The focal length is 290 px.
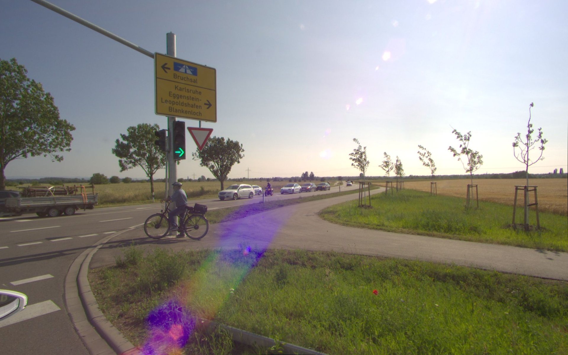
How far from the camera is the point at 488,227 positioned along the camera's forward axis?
11.9 meters

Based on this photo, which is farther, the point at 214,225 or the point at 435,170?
the point at 435,170

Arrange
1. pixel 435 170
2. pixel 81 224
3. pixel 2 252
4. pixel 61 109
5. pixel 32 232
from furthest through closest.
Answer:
pixel 435 170
pixel 61 109
pixel 81 224
pixel 32 232
pixel 2 252

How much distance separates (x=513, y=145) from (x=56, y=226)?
1863 cm

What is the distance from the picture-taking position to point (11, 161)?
25.7 metres

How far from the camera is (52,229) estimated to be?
34.1 feet

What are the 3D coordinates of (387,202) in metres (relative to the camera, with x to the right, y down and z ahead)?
(8.94, 1.65, 25.10)

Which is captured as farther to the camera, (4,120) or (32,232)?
(4,120)

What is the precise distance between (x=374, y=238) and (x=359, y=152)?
12637 millimetres

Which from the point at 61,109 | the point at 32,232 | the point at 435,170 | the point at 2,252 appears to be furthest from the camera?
the point at 435,170

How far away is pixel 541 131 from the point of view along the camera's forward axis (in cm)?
1173

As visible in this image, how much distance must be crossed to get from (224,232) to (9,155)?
2748cm

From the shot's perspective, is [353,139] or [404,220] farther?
[353,139]

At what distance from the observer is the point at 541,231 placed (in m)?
11.1

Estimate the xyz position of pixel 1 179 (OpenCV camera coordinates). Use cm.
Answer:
(-2483, -32, 2548)

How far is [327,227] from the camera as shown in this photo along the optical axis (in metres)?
11.8

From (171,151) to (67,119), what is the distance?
2466 centimetres

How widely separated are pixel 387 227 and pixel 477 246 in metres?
3.46

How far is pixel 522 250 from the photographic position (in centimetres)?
809

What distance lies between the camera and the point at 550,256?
295 inches

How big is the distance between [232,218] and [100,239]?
271 inches

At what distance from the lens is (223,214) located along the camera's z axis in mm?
15251

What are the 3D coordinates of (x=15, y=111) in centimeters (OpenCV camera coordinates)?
(-2226, -568, 2406)
